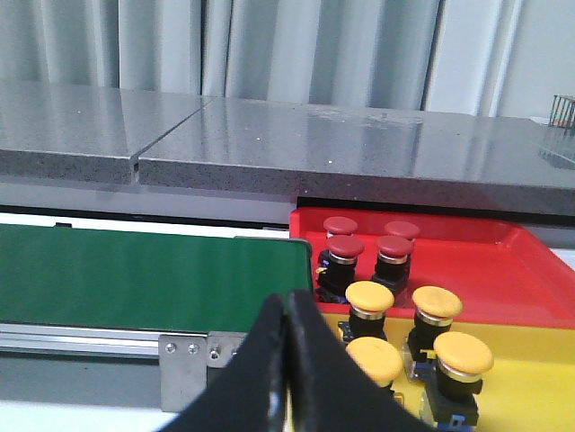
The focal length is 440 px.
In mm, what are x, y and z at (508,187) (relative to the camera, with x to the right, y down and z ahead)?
(297, -24, 591)

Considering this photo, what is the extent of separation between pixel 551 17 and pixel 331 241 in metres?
1.024

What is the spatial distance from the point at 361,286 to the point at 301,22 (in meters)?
0.955

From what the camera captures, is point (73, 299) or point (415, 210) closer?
point (73, 299)

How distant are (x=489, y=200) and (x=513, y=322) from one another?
23.4cm

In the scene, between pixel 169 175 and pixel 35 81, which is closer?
pixel 169 175

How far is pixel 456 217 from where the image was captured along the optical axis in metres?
0.620

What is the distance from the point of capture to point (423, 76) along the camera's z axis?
1.200 meters

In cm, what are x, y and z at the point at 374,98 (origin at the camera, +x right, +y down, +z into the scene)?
(24.9, -29.7, 123.4)

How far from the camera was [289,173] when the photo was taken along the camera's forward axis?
0.595m

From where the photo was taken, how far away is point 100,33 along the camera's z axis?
3.741ft

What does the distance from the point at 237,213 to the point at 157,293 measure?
296 mm

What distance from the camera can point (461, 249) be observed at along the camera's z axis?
1.993ft

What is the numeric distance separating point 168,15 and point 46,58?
36.4 cm

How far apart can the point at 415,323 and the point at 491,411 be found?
84 mm

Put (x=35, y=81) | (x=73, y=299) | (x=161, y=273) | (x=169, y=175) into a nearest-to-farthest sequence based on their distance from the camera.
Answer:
(x=73, y=299), (x=161, y=273), (x=169, y=175), (x=35, y=81)

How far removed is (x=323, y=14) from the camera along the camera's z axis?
1.138m

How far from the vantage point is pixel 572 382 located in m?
0.381

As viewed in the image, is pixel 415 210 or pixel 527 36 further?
pixel 527 36

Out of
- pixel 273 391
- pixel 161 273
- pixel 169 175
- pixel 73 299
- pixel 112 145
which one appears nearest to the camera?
pixel 273 391

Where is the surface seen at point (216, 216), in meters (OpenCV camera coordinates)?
(-0.100, 0.016, 0.640)

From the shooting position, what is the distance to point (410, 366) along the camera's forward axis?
1.223 feet

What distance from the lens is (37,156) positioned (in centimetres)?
59.2
